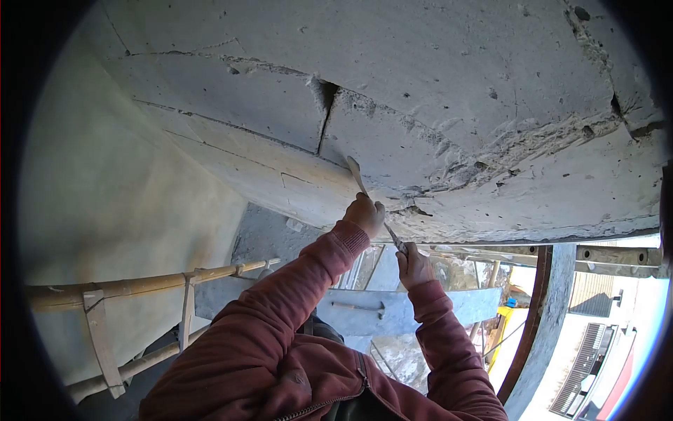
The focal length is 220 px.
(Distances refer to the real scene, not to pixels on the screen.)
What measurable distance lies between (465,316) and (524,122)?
1817mm

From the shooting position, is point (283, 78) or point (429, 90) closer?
point (429, 90)

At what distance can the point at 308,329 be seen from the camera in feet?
1.737

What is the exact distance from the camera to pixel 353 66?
164mm

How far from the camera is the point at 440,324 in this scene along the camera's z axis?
1.136ft

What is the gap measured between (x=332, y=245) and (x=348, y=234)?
0.033 meters

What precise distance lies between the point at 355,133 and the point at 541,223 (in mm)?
353

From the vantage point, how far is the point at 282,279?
0.297 metres

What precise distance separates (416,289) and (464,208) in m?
0.185

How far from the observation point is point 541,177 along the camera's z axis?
17.8 cm

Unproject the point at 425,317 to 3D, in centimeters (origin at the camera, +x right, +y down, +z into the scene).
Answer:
(15.3, 20.0, 36.8)

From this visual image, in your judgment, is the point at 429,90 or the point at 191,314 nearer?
the point at 429,90

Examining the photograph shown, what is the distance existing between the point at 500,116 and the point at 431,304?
348mm

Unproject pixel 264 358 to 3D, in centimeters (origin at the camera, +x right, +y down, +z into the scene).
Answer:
(-8.6, 14.8, 17.5)

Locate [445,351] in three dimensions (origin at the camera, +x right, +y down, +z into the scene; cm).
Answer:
(17.9, 24.8, 30.6)

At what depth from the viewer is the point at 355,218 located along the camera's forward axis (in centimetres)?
39.5

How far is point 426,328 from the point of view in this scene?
1.182 feet

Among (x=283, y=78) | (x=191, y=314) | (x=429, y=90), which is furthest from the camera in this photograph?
(x=191, y=314)

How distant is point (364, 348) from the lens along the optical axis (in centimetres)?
200.3

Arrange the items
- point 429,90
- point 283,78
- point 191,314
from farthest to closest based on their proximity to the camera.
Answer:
point 191,314
point 283,78
point 429,90

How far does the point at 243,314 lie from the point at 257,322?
2.6 centimetres

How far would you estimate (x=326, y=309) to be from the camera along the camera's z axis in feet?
3.786
